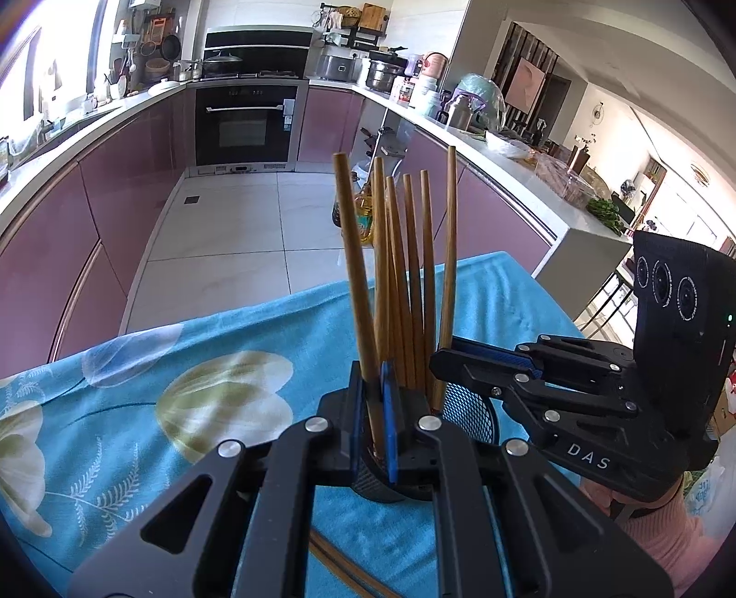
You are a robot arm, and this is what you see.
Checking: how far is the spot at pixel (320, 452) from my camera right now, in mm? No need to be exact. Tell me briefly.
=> The spot at pixel (320, 452) appears at a camera distance of 72 millimeters.
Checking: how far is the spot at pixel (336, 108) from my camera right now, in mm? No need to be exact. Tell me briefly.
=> The spot at pixel (336, 108) appears at a camera distance of 1781 millimeters.
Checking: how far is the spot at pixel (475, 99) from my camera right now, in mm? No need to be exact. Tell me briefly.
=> The spot at pixel (475, 99) appears at a camera distance of 1020 millimeters.
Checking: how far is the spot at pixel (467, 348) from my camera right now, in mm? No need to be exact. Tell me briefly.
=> The spot at pixel (467, 348) appears at a camera distance of 147 millimeters.
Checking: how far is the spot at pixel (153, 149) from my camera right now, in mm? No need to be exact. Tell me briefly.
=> The spot at pixel (153, 149) appears at a camera distance of 1058 millimeters.
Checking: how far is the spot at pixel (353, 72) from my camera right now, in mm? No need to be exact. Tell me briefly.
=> The spot at pixel (353, 72) appears at a camera distance of 1738 millimeters.
